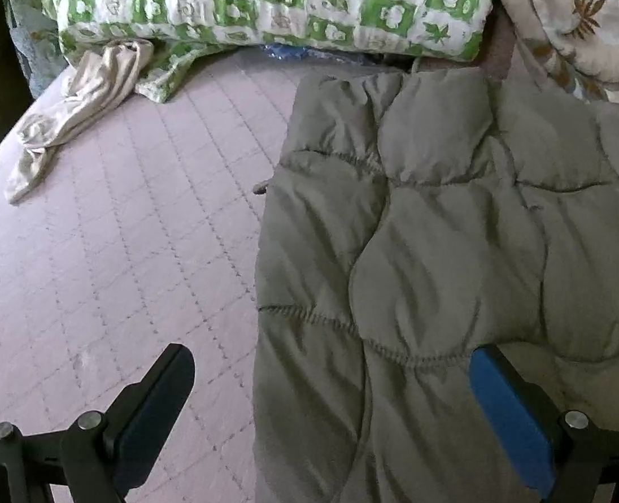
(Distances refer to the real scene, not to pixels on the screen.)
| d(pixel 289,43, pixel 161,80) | 13.6 cm |
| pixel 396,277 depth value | 14.1 cm |
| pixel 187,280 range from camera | 22.2 cm |
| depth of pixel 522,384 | 7.7 cm |
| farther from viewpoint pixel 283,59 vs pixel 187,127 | pixel 283,59 |
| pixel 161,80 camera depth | 30.3 cm |
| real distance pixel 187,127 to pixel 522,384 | 31.8 cm |
